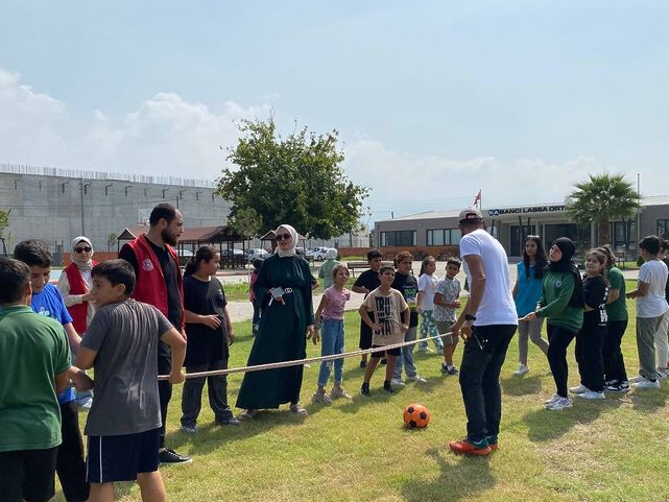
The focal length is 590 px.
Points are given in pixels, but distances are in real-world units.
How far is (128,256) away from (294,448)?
2.26 meters

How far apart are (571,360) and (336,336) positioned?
4419 millimetres

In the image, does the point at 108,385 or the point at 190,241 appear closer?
the point at 108,385

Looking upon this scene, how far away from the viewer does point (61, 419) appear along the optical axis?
3.30 metres

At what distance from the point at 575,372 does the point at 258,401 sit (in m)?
4.83

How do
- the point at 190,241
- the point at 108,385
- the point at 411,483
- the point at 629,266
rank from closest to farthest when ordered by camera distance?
the point at 108,385 → the point at 411,483 → the point at 629,266 → the point at 190,241

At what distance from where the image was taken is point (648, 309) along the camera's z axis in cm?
731

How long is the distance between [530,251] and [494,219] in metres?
47.8

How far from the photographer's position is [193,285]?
5.85 metres

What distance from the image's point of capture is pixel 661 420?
232 inches

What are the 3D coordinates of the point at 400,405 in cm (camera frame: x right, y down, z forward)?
(76, 179, 679)

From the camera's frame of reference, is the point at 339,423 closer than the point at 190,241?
Yes

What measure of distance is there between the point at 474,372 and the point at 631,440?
5.71 ft

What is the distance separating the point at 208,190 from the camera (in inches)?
3027

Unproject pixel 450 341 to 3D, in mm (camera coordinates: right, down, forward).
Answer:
(1660, 1302, 8403)

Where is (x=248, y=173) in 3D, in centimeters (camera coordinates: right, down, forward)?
(-452, -408, 3182)

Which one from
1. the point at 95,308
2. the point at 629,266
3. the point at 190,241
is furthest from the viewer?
the point at 190,241

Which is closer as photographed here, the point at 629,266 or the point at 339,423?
the point at 339,423

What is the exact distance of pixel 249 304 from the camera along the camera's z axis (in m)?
18.7

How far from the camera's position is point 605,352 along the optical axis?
7.14 m

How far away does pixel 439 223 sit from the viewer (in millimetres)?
63048

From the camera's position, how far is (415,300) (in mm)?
8907

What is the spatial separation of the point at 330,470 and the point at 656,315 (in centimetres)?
486
